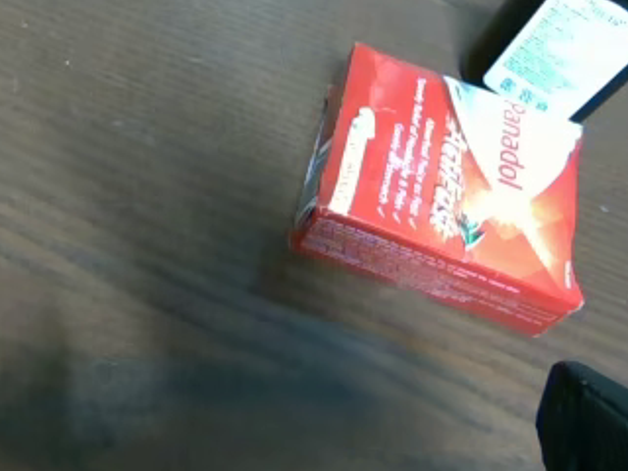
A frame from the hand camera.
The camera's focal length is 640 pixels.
(1) Say someone nudges the red Panadol box @ column 438, row 201 straight toward the middle of the picture. Would it slide right or left? Answer in JSON.
Solution: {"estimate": "left"}
(2) In which direction, right or left, would the red Panadol box @ column 438, row 201 travel across the frame if it were brought toward the middle? Answer in JSON.
Solution: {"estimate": "left"}
